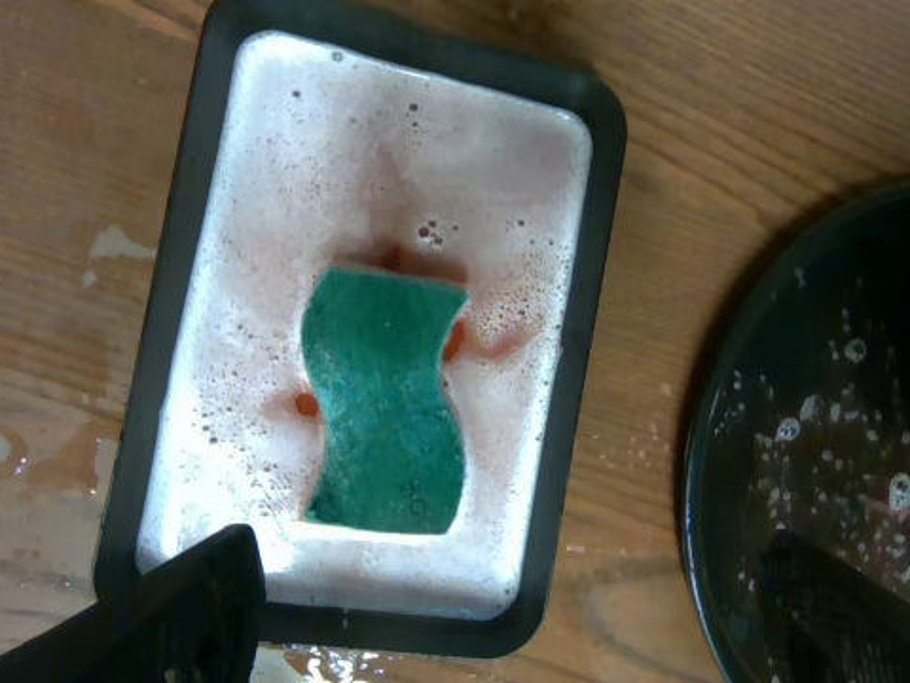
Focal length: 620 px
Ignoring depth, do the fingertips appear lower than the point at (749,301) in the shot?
yes
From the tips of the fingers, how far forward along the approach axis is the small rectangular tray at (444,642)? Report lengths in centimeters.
12.2
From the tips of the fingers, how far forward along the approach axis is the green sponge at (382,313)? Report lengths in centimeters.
18.3
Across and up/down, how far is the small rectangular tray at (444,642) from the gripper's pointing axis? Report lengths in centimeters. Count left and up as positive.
[3.0, -17.6]
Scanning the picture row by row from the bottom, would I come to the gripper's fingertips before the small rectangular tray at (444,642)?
no
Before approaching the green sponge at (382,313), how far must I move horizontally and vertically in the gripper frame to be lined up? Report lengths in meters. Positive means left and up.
[0.058, -0.038]
